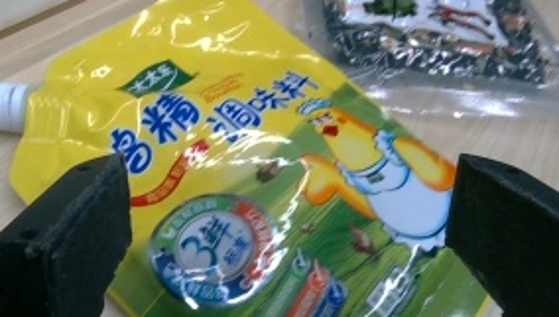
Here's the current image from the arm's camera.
Q1. Quick one: depth of point x=376, y=150?
A1. Approx. 7.0 in

Q2. What's the spatial distance between point x=376, y=150 and point x=30, y=296?
A2. Approx. 5.5 in

Q3. How much distance separates the camera from point x=30, y=296?
A3. Approx. 2.4 in

Q4. camera to point x=292, y=302 longer than camera to point x=231, y=36? Reply YES or NO.
A4. NO

Q5. Check if point x=514, y=182 is closer to camera than point x=380, y=10. Reply YES or NO.
A5. YES

Q6. Let me know the depth of point x=412, y=20.
A6. Approx. 10.4 in

